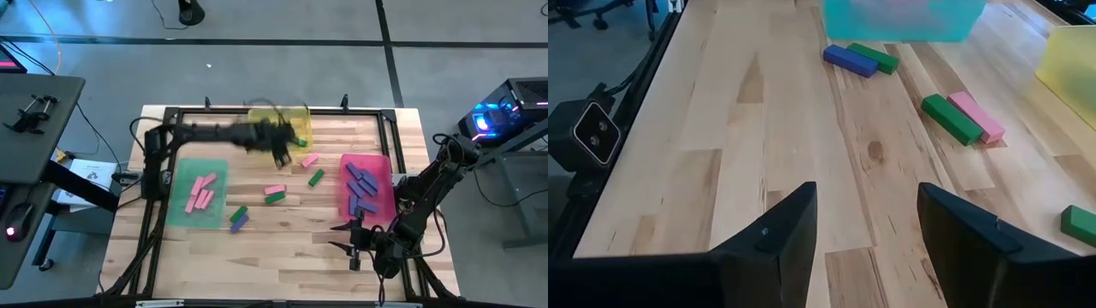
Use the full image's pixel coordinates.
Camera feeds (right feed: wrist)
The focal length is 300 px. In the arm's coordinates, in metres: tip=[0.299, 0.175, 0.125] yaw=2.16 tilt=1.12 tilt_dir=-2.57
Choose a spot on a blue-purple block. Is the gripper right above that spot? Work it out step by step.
Blue-purple block: pixel (849, 59)
Where the gripper would land: (852, 304)
Offset right in the image ≈ -0.003 m
Offset up in the image ≈ 0.296 m
Image right, in the arm's axes = (cos(yaw), sin(yaw)) = (cos(2.16), sin(2.16)) = (-0.556, 0.831)
Image up, in the arm's axes = (-sin(yaw), cos(yaw)) = (-0.831, -0.556)
Move = offset right · image right + offset up · image up = -0.003 · (-0.556, 0.831) + 0.296 · (-0.831, -0.556) = (-0.244, -0.167) m
New position = tip + move = (0.299, 0.175) + (-0.244, -0.167) = (0.055, 0.008) m
Distance to move = √((-0.244)² + (-0.167)²) = 0.296 m
Lined up (within 0.02 m)? 0.296 ≥ 0.02, so no
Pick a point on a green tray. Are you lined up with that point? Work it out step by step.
Green tray: pixel (900, 19)
Where the gripper would land: (852, 304)
Offset right in the image ≈ 0.076 m
Offset up in the image ≈ 0.387 m
Image right, in the arm's axes = (cos(yaw), sin(yaw)) = (cos(2.16), sin(2.16)) = (-0.556, 0.831)
Image up, in the arm's axes = (-sin(yaw), cos(yaw)) = (-0.831, -0.556)
Move = offset right · image right + offset up · image up = 0.076 · (-0.556, 0.831) + 0.387 · (-0.831, -0.556) = (-0.364, -0.152) m
New position = tip + move = (0.299, 0.175) + (-0.364, -0.152) = (-0.065, 0.023) m
Distance to move = √((-0.364)² + (-0.152)²) = 0.394 m
Lined up (within 0.02 m)? 0.394 ≥ 0.02, so no
